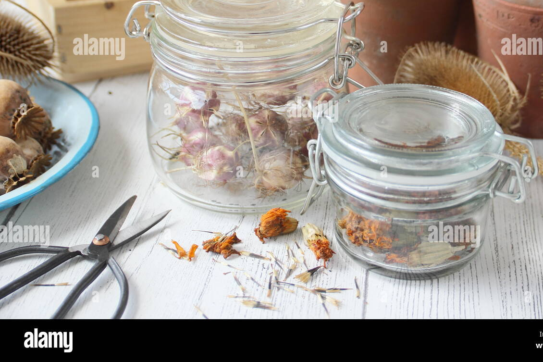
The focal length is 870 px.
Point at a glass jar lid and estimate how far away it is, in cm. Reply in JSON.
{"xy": [411, 131], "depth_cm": 42.3}
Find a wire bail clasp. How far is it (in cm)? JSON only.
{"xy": [146, 12], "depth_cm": 48.9}
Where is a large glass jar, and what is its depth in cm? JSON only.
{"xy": [241, 78], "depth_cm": 45.2}
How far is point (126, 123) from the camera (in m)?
0.569
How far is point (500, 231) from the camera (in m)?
0.473
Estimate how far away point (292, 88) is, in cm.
46.5
